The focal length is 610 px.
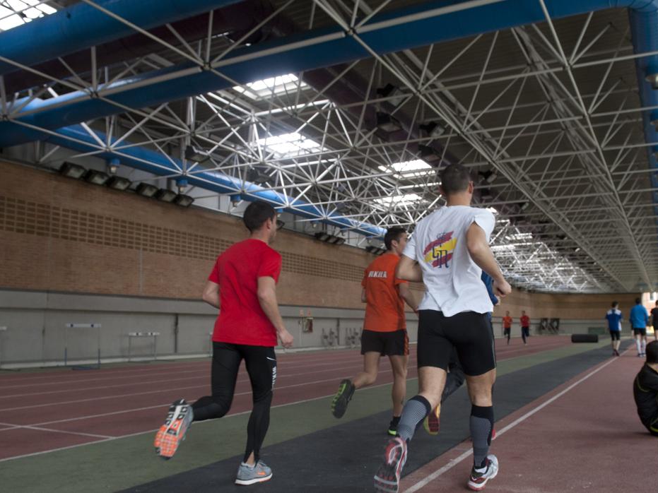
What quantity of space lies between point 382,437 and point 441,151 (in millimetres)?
16749

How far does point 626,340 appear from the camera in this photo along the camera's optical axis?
4208cm

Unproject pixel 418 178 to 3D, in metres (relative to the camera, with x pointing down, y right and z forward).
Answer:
(-2.92, 3.85, 25.82)

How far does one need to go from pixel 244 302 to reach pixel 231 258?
0.31m

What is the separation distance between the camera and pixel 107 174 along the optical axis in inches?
780

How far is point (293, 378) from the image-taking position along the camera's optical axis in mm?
13379

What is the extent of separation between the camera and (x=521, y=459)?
4716mm

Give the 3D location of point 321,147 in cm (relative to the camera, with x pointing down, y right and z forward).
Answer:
(-313, -24, 1910)

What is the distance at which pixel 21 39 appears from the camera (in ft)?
37.6

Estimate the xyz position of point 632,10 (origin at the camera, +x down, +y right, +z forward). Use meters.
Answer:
(-4.01, 5.16, 10.14)

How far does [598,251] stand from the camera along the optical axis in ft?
142

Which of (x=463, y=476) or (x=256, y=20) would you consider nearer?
(x=463, y=476)

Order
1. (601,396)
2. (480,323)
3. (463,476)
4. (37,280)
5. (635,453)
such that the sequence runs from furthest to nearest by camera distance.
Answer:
1. (37,280)
2. (601,396)
3. (635,453)
4. (463,476)
5. (480,323)

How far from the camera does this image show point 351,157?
20.7 metres

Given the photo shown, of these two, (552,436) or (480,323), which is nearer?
(480,323)

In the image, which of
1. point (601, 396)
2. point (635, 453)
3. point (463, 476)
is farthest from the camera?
point (601, 396)

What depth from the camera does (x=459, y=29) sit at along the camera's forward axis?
402 inches

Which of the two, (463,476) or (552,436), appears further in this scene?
(552,436)

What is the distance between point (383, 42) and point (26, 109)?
9.50 m

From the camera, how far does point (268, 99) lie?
59.8 ft

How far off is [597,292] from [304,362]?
69.3 metres

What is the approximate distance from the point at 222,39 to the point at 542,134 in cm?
1199

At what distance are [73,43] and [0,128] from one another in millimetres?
6157
